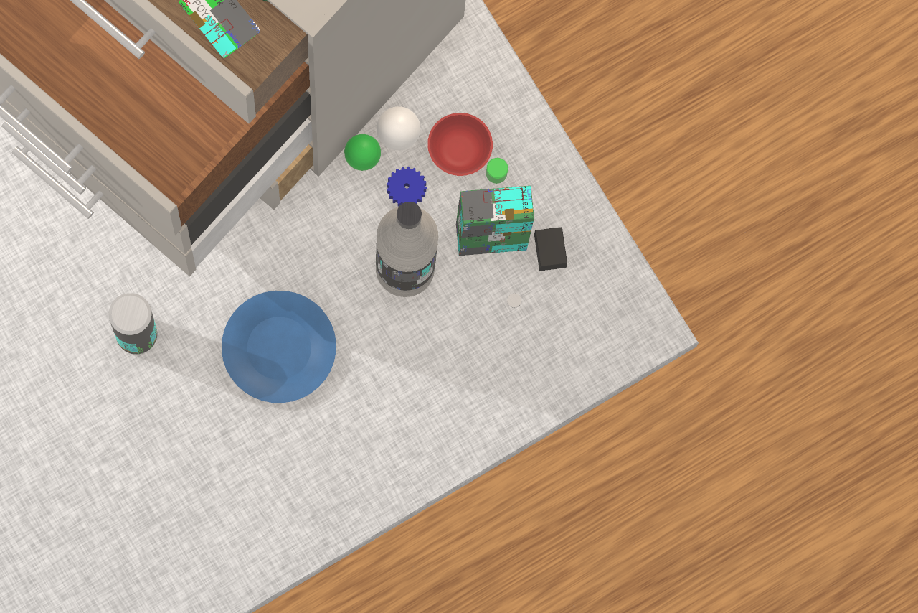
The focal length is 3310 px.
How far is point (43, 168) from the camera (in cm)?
426.0
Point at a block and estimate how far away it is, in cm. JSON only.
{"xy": [550, 248], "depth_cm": 423.3}
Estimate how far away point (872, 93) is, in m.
5.164
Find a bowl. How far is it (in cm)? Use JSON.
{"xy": [460, 144], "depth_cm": 428.0}
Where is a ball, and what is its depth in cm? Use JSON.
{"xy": [362, 152], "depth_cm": 423.0}
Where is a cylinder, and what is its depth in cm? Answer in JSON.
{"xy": [497, 170], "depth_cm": 424.9}
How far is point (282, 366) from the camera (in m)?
4.213
